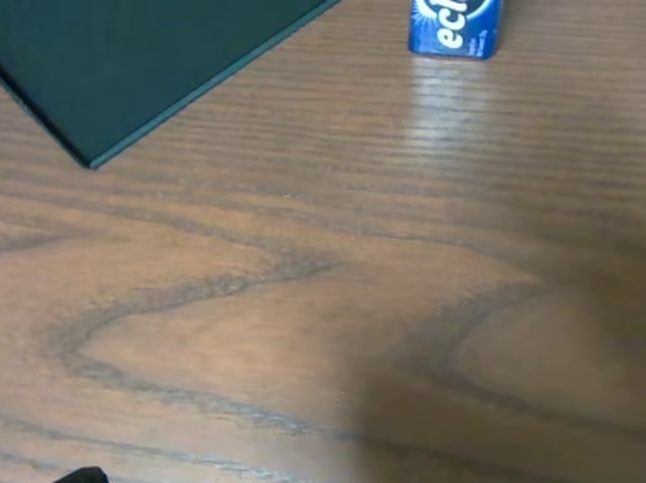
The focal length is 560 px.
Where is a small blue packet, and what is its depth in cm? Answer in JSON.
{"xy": [449, 40], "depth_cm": 23.7}
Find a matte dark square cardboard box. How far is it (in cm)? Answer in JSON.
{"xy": [101, 62], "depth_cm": 21.1}
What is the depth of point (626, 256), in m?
0.21
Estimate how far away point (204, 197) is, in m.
0.23
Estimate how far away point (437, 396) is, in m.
0.20
